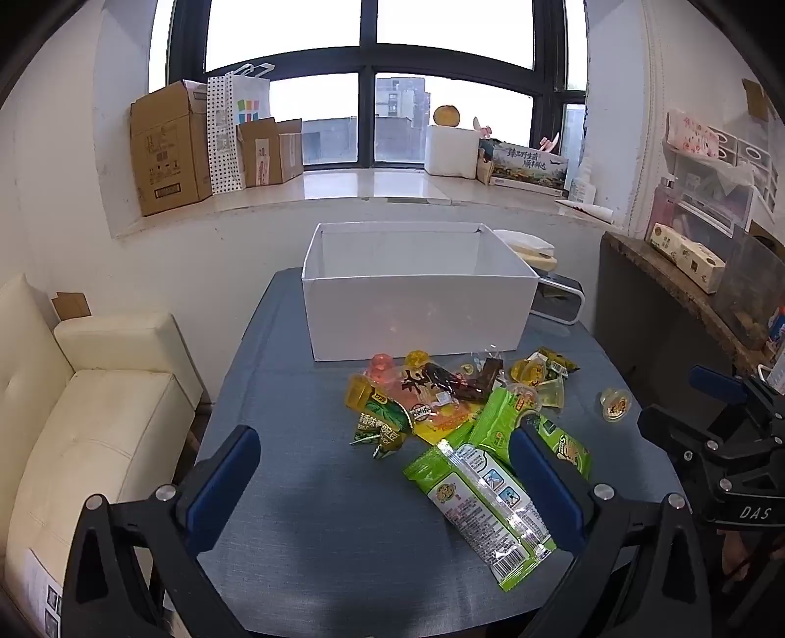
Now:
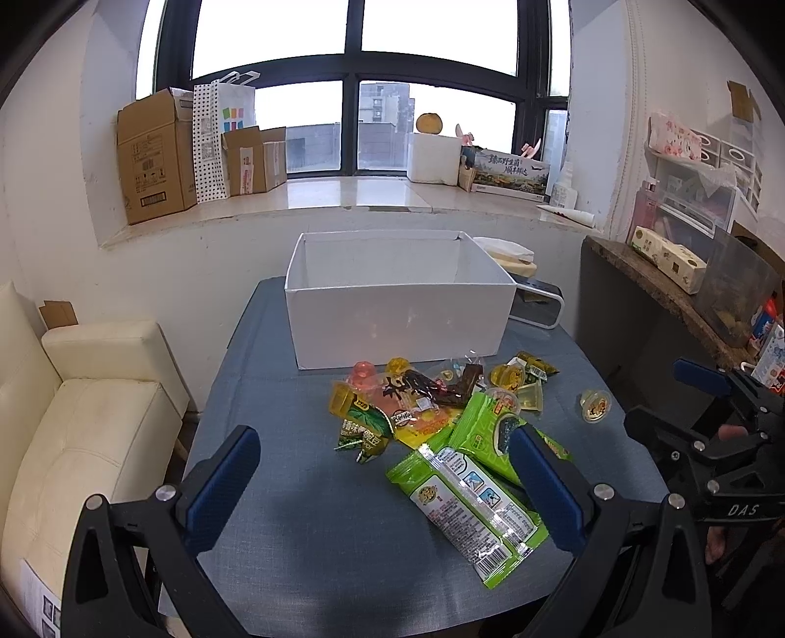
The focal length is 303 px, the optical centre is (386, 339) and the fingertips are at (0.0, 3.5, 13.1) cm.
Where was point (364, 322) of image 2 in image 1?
[383, 314]
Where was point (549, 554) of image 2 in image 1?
[562, 557]
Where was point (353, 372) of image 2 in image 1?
[371, 364]
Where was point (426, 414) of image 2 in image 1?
[446, 409]
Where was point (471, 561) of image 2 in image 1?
[487, 562]
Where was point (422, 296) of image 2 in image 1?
[443, 287]
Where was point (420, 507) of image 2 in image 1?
[437, 506]
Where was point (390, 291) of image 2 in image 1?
[411, 282]
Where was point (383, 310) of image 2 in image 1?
[402, 303]
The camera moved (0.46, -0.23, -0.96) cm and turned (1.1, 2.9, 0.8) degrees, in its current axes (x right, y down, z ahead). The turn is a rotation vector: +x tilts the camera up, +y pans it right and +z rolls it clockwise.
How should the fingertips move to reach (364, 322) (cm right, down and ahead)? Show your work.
In image 1: (383, 314)
Lens distortion: small
Without the rotation = (383, 314) rotated by (-1.1, -2.9, -0.8) degrees = (367, 320)
Disparity in x = 367 − 364 = 3 px, too small to triangulate
Depth by eye ≈ 35.4 cm
Right of the camera = (x − centre x) × depth ÷ focal length = (364 − 386) × 35.4 ÷ 303 = -2.6 cm
Down from the camera = (y − centre y) × depth ÷ focal length = (322 − 339) × 35.4 ÷ 303 = -2.0 cm
From the fingertips = (right, down, depth) − fingertips = (-2.6, -2.0, 35.4) − (0.0, 3.5, 13.1) = (-2.6, -5.5, 22.3) cm
Between the fingers? no
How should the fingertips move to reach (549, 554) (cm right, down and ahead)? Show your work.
In image 1: (562, 557)
Lens distortion: too large to triangulate
Depth by eye ≈ 19.9 cm
Right of the camera ≈ 15.3 cm
Down from the camera ≈ 20.2 cm
From the fingertips = (right, down, depth) − fingertips = (15.3, 20.2, 19.9) − (0.0, 3.5, 13.1) = (15.3, 16.7, 6.8) cm
Between the fingers? no
